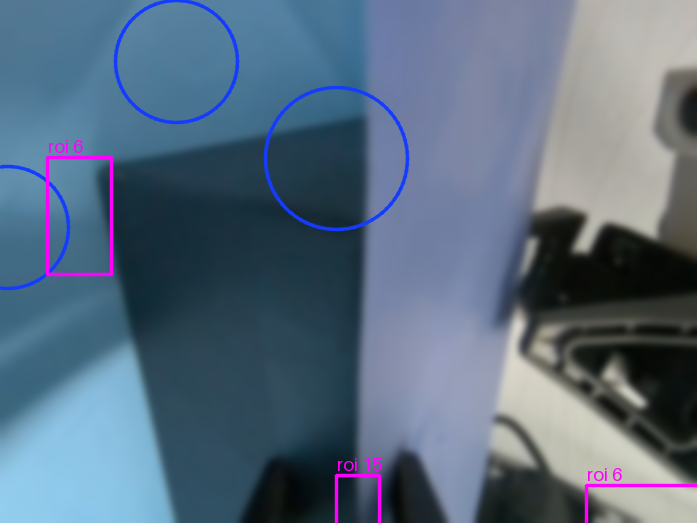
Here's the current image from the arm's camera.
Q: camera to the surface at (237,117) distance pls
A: 11.9 cm
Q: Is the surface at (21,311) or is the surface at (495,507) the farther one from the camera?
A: the surface at (495,507)
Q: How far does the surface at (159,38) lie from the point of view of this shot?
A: 9.3 cm
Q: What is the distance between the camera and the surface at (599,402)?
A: 16.2 cm
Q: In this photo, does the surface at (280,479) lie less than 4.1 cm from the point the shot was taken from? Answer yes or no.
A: no
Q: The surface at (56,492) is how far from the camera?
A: 9.7 cm
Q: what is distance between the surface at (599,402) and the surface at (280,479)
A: 14.0 cm
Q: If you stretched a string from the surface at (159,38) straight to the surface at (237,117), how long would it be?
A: 2.9 cm
